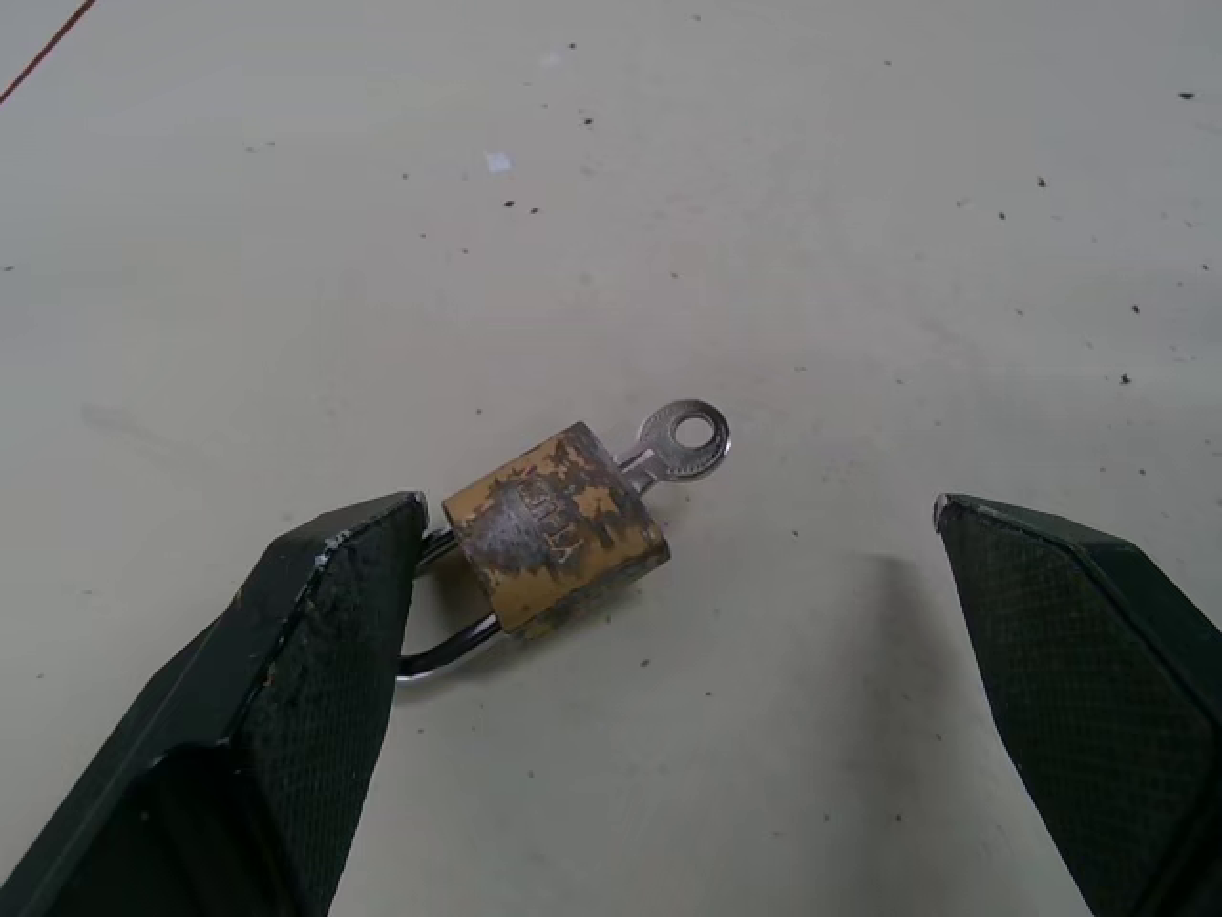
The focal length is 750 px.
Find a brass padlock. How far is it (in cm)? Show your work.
Pixel: (554, 530)
Edge pixels: (511, 462), (592, 599)
Apparent size = sqrt((592 - 511)^2 + (599 - 462)^2) = 159 px
Physical size: about 2.1 cm
Depth = focal length * physical size / apparent size = 750 * 2.1 / 159 = 9.9 cm
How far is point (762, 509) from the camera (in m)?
0.114
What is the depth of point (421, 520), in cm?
9.9
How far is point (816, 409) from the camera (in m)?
0.121
